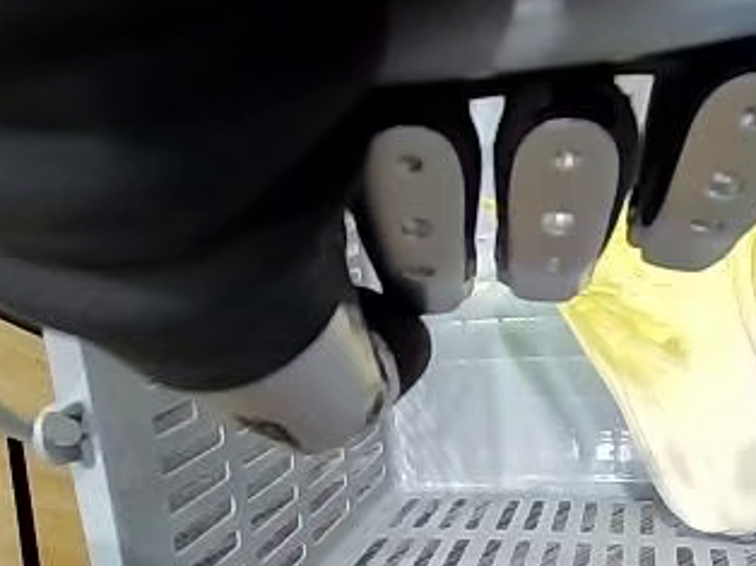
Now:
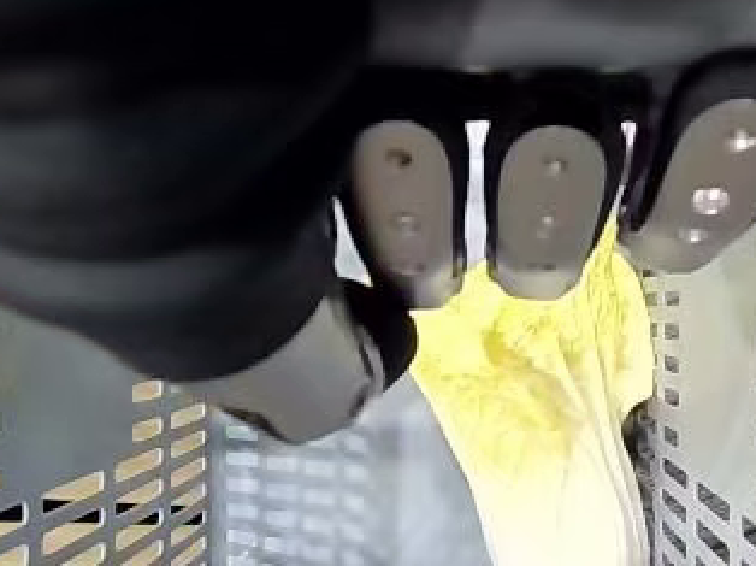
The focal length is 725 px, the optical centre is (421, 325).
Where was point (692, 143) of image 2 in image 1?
on the gripper
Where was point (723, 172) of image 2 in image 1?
on the gripper
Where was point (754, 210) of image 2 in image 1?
on the gripper
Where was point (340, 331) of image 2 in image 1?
on the gripper
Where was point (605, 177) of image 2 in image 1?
on the gripper
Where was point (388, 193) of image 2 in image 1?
on the gripper
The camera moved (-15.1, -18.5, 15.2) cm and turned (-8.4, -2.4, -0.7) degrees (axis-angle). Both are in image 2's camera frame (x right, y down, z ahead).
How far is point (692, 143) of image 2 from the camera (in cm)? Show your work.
Match in image 1: it moves with the camera, so can't triangulate
Estimated depth ≈ 7.2 cm
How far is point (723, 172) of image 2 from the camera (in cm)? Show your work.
Match in image 1: it moves with the camera, so can't triangulate
Estimated depth ≈ 7.5 cm
